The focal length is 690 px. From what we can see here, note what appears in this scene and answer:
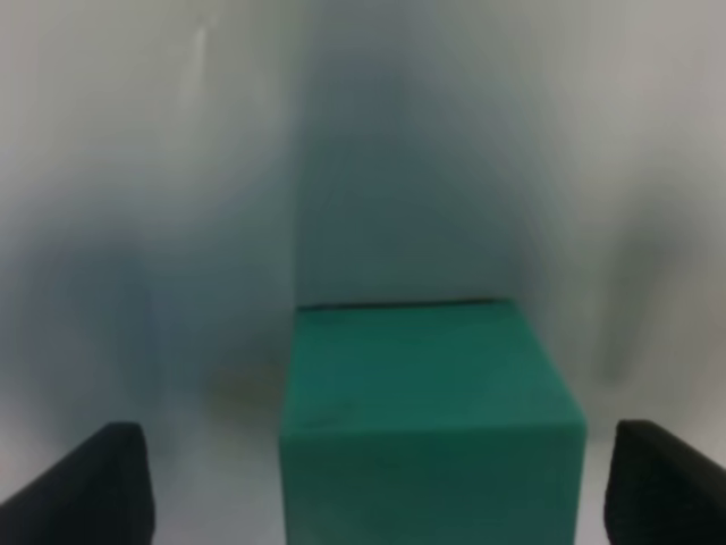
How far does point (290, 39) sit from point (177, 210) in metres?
0.032

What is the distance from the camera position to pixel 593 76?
103 millimetres

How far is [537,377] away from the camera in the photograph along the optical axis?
10.3 cm

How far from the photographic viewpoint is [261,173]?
10.8cm

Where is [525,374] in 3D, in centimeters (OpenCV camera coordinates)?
(2.3, 1.5, 10.3)

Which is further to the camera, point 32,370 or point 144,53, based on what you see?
point 32,370

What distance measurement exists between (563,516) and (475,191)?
0.050 metres

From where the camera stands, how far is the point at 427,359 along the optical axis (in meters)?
0.106

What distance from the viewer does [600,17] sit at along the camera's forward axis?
0.100m

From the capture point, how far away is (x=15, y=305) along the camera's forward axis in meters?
0.116

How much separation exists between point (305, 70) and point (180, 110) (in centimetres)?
2.0

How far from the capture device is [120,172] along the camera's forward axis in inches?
4.20

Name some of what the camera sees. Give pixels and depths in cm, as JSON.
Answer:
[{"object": "teal cube", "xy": [425, 420], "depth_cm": 9.4}]

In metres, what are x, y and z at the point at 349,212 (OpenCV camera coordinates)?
(-0.003, -0.010, 0.111)

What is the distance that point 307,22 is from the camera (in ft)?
0.325
